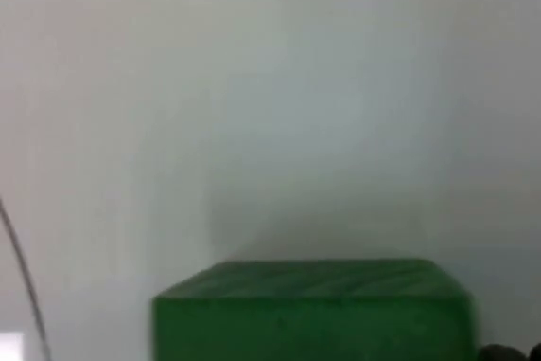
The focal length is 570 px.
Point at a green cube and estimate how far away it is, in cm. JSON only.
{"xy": [331, 351], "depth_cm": 8.6}
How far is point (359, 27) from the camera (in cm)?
13.3
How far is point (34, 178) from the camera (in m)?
0.144
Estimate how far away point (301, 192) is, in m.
0.136
